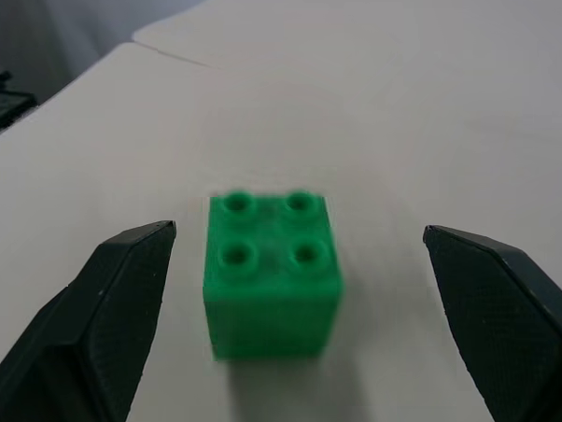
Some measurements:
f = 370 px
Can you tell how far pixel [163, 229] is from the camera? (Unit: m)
0.087 metres
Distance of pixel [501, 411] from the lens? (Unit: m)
0.068 metres
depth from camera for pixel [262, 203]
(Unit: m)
0.103 metres
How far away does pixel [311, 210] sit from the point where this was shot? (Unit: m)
0.098 metres
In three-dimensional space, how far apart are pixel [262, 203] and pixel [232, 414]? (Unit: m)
0.057 metres
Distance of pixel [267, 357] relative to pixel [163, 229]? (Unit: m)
0.049 metres
